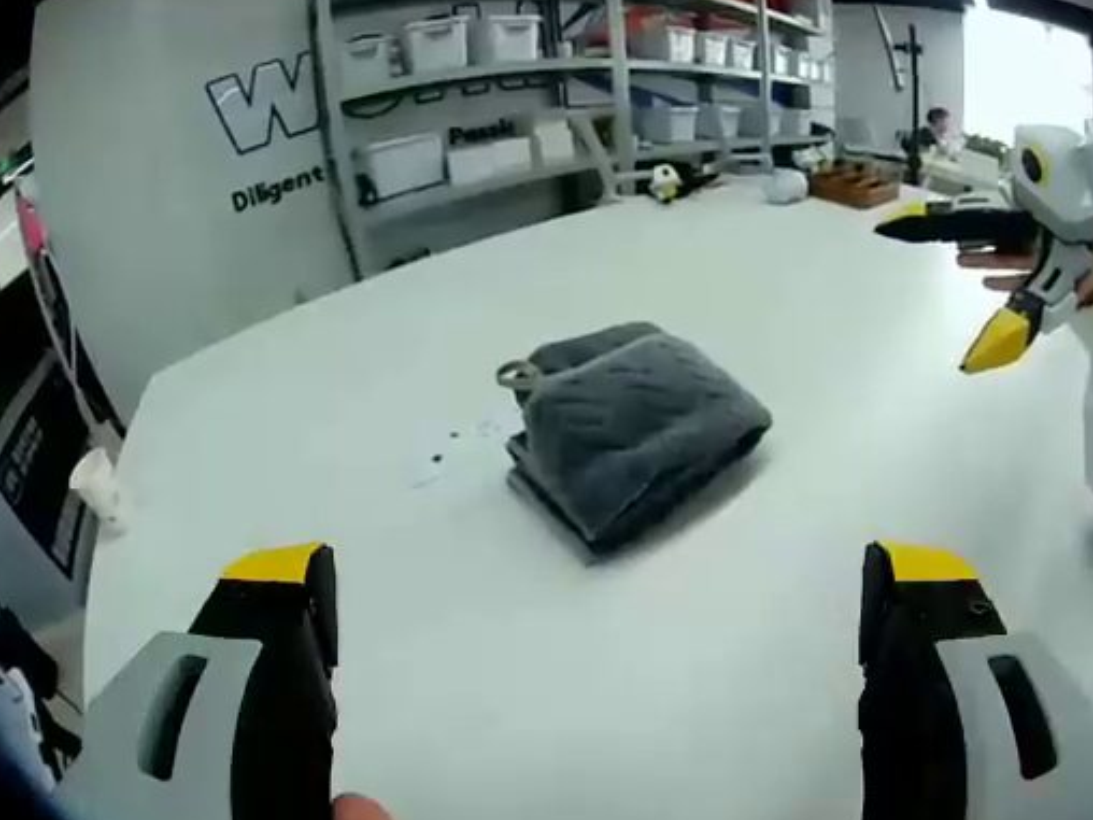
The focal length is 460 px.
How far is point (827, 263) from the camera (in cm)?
72.8
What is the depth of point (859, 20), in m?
3.971
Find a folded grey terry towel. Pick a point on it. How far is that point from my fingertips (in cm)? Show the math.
Where the fingertips would meet: pixel (584, 526), depth ≈ 12.4 cm
Folded grey terry towel: pixel (633, 427), depth ≈ 30.3 cm
Forward = object depth − fingertip depth = 30.3 − 12.4 = 17.9 cm
Right of the fingertips ≈ 3.0 cm
Down from the fingertips ≈ 0.1 cm
Straight-line distance = √(forward² + right² + down²) = √(17.9² + 3.0² + 0.1²) = 18.1 cm
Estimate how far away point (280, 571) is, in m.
0.097
